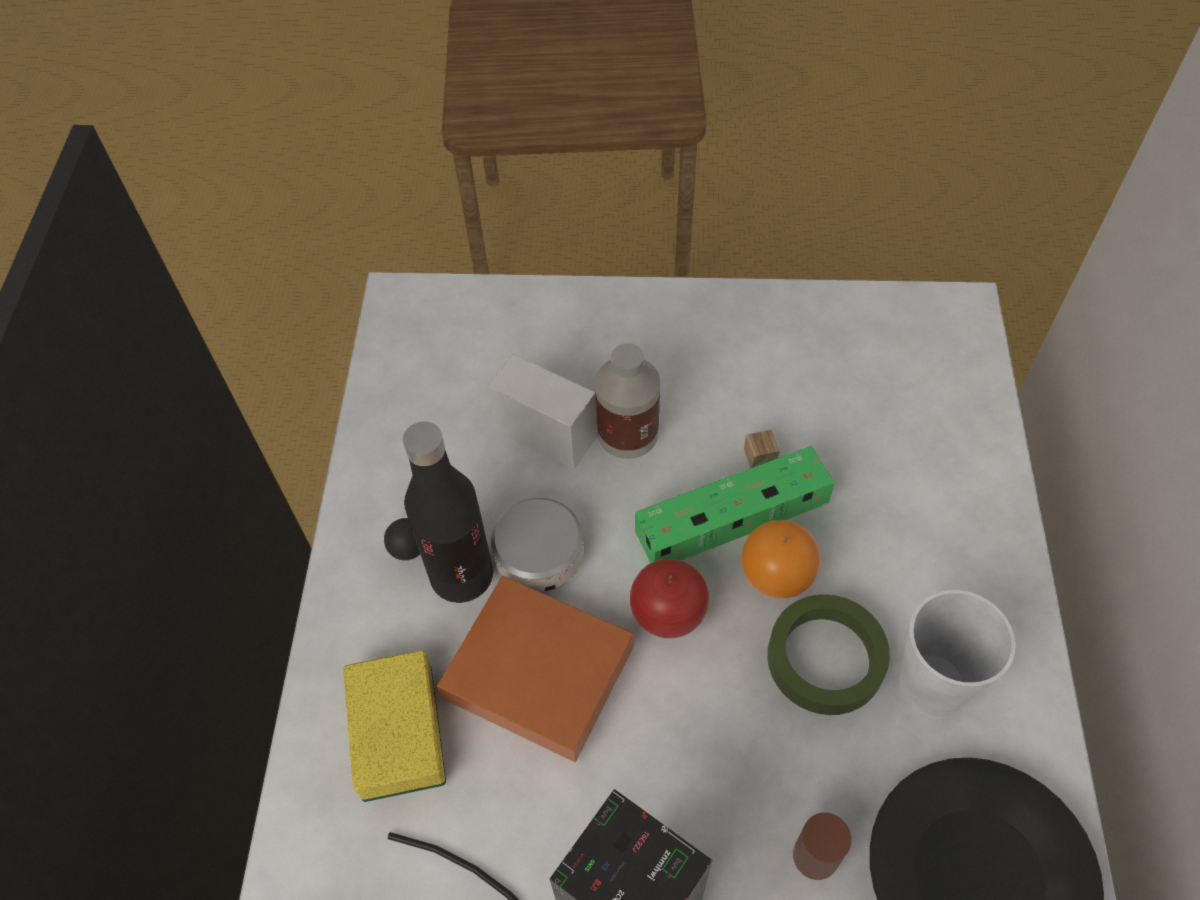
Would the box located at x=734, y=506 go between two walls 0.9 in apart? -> No.
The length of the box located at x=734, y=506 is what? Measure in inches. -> 7.5 in.
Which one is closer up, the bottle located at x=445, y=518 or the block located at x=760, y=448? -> The bottle.
